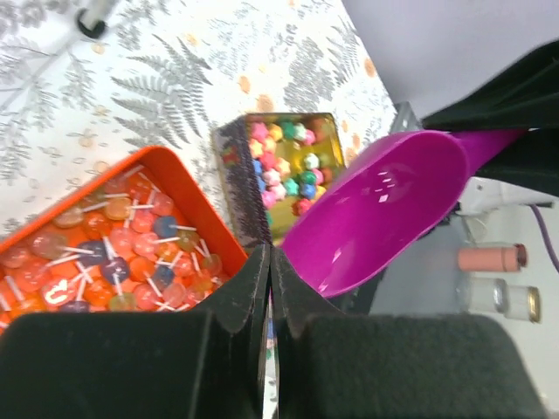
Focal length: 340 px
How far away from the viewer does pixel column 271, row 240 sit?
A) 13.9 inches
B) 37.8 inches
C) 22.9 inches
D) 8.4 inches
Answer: A
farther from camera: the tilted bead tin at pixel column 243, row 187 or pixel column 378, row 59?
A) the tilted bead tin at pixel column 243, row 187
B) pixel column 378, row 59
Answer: B
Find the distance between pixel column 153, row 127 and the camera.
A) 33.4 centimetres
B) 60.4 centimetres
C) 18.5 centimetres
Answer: A
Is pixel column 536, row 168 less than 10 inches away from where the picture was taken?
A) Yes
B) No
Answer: A
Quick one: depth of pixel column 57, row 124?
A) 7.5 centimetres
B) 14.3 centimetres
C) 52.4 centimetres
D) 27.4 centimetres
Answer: D
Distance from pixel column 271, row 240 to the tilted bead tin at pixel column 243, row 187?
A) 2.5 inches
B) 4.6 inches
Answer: A
